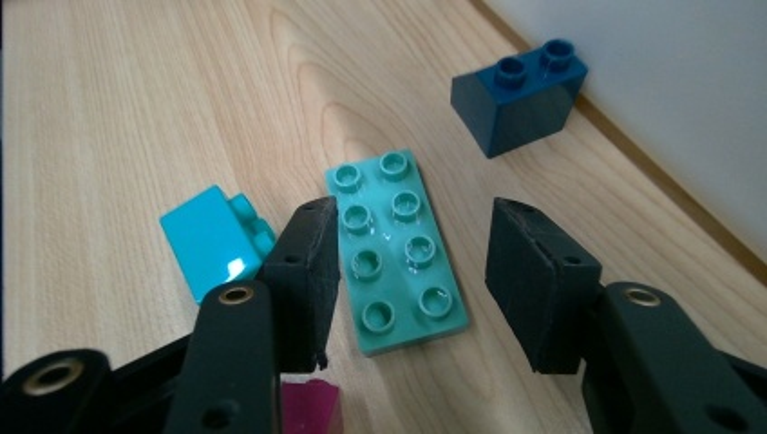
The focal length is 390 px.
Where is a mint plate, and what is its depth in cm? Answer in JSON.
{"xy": [398, 248], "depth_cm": 12.1}
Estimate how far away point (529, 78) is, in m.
0.12
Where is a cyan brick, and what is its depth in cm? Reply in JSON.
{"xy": [212, 239], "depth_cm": 10.6}
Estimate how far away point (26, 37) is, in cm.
21.6
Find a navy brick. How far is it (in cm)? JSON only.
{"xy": [520, 96], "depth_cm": 12.2}
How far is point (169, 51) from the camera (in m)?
0.20
